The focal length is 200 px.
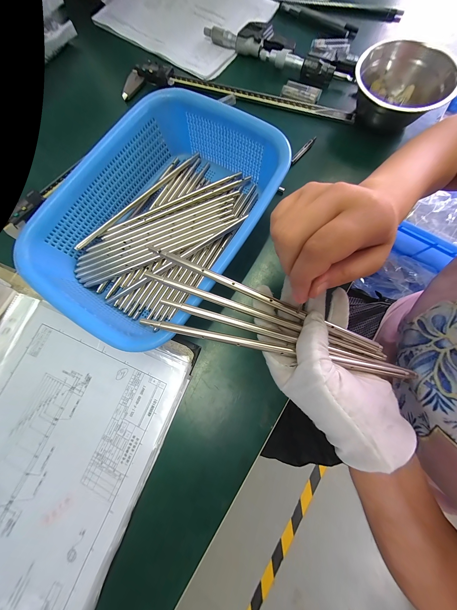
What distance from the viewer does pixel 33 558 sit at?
7.68 inches

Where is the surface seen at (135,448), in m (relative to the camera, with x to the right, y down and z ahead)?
(-0.100, 0.155, 0.215)

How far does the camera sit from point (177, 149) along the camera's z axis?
29.6cm

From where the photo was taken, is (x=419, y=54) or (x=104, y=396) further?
(x=419, y=54)

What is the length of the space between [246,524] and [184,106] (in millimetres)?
1359

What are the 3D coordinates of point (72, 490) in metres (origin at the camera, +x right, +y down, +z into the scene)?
(-0.164, 0.195, 0.209)

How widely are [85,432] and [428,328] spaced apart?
14.48 inches

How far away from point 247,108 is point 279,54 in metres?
0.090

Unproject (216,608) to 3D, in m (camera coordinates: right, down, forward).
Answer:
(-0.042, 1.067, 0.701)

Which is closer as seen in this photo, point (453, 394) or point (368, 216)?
point (368, 216)

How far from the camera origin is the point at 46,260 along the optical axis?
0.225 metres

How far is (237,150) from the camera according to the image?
0.863 feet

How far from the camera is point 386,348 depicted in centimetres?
26.4

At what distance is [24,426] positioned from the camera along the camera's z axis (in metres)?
0.226

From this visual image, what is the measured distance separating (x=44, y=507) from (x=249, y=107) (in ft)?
1.932

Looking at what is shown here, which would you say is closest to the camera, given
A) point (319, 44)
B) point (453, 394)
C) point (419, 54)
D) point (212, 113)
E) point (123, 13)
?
point (453, 394)

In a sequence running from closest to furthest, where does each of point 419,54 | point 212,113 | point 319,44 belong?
point 212,113
point 419,54
point 319,44

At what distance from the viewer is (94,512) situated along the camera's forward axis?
20.2cm

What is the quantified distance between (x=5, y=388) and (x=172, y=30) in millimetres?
632

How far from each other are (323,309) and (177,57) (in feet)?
1.641

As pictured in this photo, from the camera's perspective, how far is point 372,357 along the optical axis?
167 mm

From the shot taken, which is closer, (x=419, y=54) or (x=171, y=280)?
(x=171, y=280)

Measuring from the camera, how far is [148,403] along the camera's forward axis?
8.90 inches
